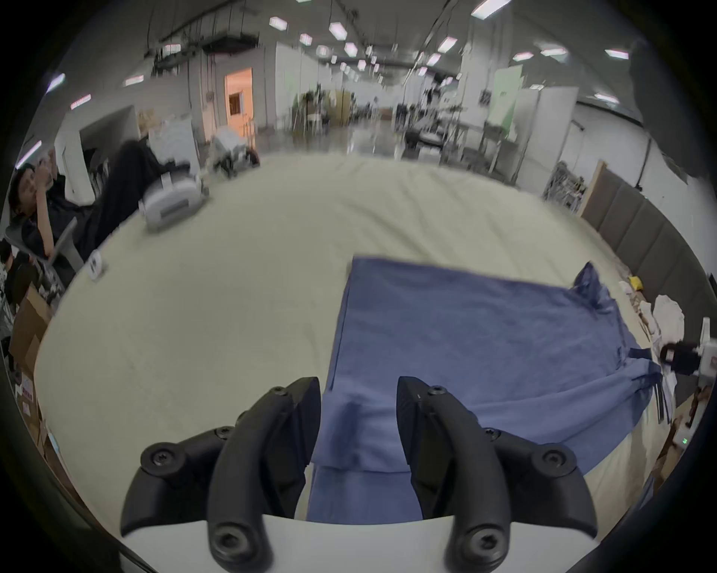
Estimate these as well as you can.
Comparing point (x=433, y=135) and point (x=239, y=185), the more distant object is point (x=433, y=135).
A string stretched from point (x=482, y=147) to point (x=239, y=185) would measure 4.8 metres.
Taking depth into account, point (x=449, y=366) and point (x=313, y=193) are 0.5 metres apart.
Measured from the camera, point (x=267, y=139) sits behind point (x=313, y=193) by 3.6 metres.
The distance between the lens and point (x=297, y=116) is 4.5 metres.
